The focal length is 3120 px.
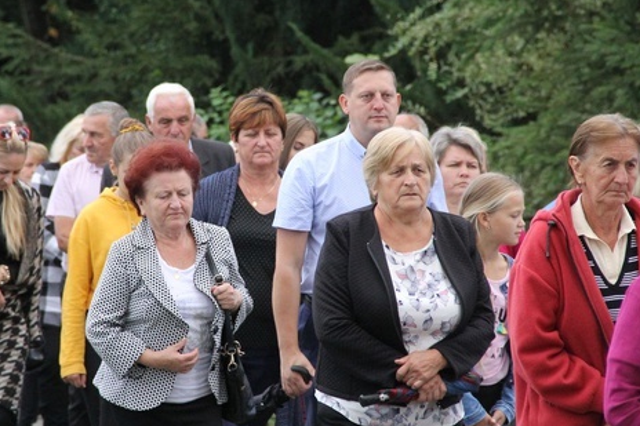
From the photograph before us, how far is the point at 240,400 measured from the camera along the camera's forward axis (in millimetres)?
13146

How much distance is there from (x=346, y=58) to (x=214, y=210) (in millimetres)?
16791

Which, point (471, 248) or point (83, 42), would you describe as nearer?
point (471, 248)

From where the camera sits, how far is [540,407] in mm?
11773

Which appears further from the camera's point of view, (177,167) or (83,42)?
(83,42)

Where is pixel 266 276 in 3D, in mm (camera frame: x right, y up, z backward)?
(-256, -306, -15014)

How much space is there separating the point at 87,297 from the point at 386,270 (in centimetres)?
376

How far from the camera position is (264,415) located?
48.2 feet

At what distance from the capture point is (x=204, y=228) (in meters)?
13.5

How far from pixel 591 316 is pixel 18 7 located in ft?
126

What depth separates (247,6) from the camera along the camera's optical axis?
3839 cm

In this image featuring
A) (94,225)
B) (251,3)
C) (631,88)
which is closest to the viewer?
(94,225)

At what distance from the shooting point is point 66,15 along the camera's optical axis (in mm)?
42333

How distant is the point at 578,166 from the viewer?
12072 mm

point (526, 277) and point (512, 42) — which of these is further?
point (512, 42)

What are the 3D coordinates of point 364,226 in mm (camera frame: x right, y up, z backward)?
(172, -53, -11976)

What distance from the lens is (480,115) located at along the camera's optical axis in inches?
1100

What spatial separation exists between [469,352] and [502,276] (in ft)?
8.00

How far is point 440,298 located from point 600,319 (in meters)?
0.61

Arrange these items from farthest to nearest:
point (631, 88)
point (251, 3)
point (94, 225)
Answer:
point (251, 3)
point (631, 88)
point (94, 225)

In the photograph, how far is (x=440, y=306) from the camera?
11.7 meters

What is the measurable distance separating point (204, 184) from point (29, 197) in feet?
3.44

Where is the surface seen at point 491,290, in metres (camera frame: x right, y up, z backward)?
(0.76, -0.34, -13.83)
